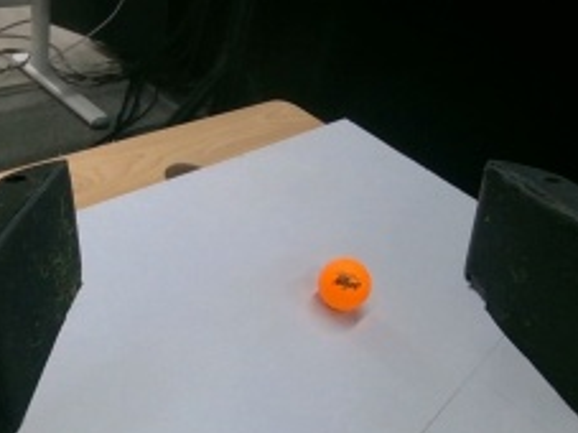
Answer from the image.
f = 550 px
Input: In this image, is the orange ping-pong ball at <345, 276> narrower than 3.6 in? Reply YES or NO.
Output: YES.
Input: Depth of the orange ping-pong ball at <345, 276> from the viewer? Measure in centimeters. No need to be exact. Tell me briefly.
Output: The camera sees the orange ping-pong ball at <345, 276> at a depth of 41 cm.
